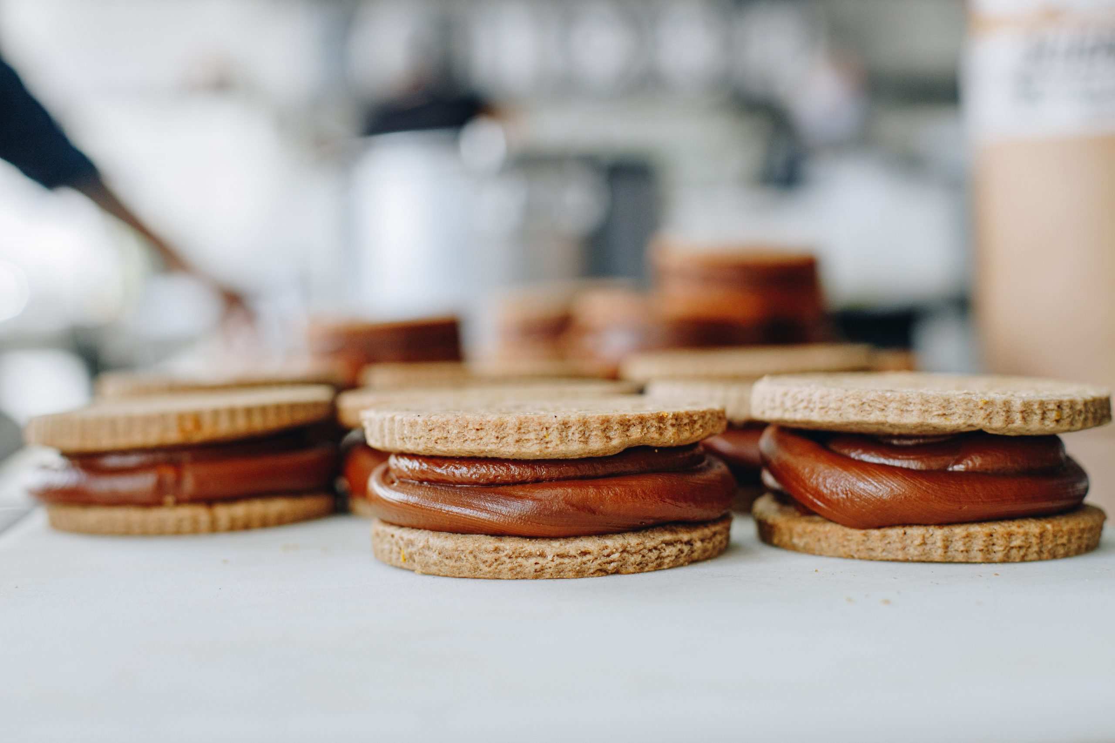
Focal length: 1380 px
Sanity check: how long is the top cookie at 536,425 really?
0.068 meters

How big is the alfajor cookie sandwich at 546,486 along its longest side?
0.070 meters

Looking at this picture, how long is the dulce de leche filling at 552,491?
0.070 meters

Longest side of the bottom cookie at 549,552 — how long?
0.067 meters

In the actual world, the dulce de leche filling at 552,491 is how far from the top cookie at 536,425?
0.013 meters

